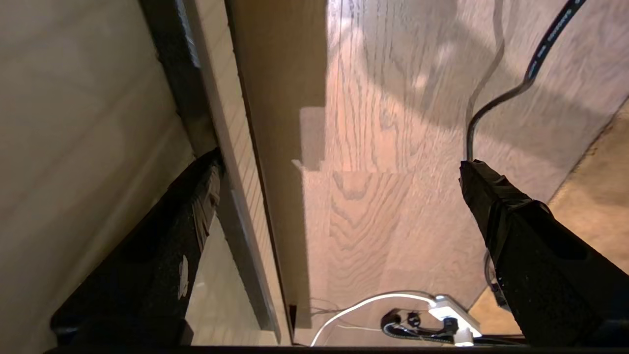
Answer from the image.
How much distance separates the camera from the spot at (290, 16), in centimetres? 34.3 cm
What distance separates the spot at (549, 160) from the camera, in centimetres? 48.3 cm
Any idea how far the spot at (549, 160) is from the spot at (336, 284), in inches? 20.6 in
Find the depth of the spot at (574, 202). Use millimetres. 539 mm
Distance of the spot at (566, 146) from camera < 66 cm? yes
